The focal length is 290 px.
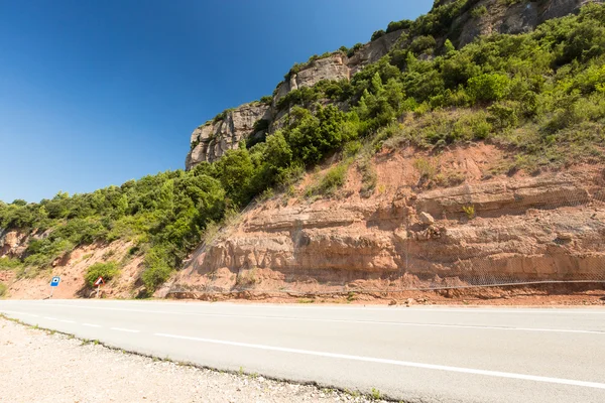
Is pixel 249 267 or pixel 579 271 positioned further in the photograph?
pixel 249 267

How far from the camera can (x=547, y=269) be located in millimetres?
9391

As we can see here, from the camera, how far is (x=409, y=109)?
18797 mm

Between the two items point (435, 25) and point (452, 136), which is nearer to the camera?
point (452, 136)

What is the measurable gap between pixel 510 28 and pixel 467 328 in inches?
1422

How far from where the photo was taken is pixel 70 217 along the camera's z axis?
1785 inches

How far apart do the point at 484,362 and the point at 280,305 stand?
912 cm

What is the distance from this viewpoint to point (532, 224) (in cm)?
1010

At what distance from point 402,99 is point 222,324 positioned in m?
18.6

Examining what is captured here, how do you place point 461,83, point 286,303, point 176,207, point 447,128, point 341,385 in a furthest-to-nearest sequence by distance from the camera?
point 176,207 > point 461,83 > point 447,128 > point 286,303 > point 341,385

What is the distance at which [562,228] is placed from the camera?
959 centimetres

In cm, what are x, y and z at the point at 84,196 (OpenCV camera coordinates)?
(-3796, -79, 5119)

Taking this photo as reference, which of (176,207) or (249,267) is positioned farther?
(176,207)

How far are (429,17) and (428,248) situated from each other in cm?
4098

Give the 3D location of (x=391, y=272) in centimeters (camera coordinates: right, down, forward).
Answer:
(361, 287, 1190)

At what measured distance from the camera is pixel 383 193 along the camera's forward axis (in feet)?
46.6

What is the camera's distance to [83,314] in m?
12.4

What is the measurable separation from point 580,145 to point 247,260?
15168 millimetres

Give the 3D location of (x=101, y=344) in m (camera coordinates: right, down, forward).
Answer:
(-4.46, 3.16, 6.53)

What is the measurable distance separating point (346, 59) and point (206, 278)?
4636 cm

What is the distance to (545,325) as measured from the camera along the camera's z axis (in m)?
5.75

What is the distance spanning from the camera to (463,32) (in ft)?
111

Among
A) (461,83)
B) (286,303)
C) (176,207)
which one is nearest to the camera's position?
(286,303)
